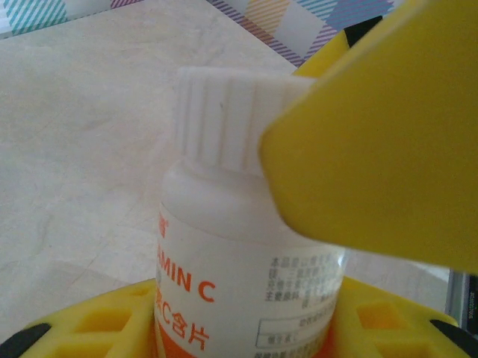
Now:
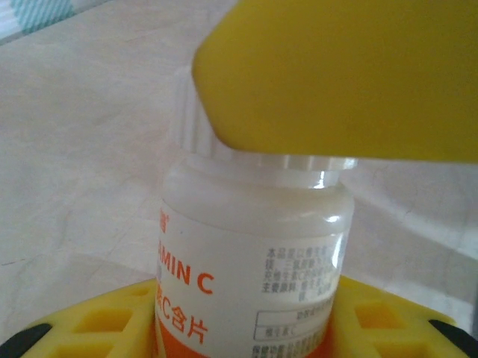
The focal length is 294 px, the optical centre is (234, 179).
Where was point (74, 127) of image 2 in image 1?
[61, 131]
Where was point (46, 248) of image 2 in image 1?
[23, 254]
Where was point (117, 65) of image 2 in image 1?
[109, 73]
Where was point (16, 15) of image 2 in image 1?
[7, 15]
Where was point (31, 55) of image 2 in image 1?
[20, 56]
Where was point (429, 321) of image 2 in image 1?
on the gripper
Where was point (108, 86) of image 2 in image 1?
[99, 93]
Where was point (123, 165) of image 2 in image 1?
[111, 173]
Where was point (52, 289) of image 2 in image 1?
[27, 299]
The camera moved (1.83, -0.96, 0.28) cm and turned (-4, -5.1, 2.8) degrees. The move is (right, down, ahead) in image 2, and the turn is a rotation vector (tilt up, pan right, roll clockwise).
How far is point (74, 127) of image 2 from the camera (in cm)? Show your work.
Same point in image 1: (61, 131)
Lens distortion: small
Corrected for the turn = (61, 131) rotated by (4, 5.1, -2.8) degrees = (90, 120)
Disparity in x = 90 − 74 = 16 px
Pixels from centre = 90 − 234 = -144 px
Depth = (focal length × move right − pixels from centre × move ahead) ÷ disparity = (294 × 1.83 − (-144) × 0.28) ÷ 16 = (538.02 − (-40.32)) ÷ 16 = 578.34 ÷ 16 = 36.1 cm
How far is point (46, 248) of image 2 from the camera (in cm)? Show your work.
Same point in image 1: (23, 254)
Lens distortion: small
Corrected for the turn = (23, 254) rotated by (4, 5.1, -2.8) degrees = (66, 238)
Disparity in x = 66 − 46 = 20 px
Pixels from centre = 66 − 234 = -168 px
Depth = (focal length × move right − pixels from centre × move ahead) ÷ disparity = (294 × 1.83 − (-168) × 0.28) ÷ 20 = (538.02 − (-47.04)) ÷ 20 = 585.06 ÷ 20 = 29.3 cm
